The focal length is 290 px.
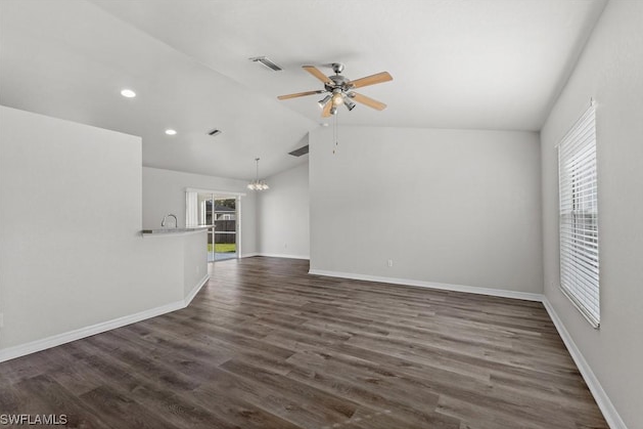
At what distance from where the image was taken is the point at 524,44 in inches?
88.4

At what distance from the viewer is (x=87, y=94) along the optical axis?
4.16 metres

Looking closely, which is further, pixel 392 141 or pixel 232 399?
pixel 392 141

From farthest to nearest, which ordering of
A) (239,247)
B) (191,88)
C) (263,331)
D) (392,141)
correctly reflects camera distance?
(239,247) → (392,141) → (191,88) → (263,331)

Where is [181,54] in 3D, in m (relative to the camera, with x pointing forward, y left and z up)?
(3.53, 1.72, 1.96)

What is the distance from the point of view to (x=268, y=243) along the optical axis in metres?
9.99

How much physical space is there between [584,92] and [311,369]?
3180mm

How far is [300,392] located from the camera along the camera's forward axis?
83.5 inches

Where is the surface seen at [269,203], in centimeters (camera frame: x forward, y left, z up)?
(991, 179, 39)

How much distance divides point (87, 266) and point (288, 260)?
19.5 feet

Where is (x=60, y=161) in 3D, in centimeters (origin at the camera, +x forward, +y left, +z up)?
(296, 267, 54)

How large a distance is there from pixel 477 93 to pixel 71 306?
5.06 m

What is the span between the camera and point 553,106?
11.2 ft

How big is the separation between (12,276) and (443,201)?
569 centimetres

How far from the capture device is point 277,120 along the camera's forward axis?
5819mm

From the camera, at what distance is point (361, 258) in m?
5.96

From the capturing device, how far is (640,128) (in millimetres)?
1416

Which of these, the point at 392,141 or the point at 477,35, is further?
the point at 392,141

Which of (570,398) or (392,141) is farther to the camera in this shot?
(392,141)

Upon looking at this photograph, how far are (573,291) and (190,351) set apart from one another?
3.76 meters

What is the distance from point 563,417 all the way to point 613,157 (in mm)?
1679

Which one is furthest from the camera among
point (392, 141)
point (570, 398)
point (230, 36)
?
point (392, 141)

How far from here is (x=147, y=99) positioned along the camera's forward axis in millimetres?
4458
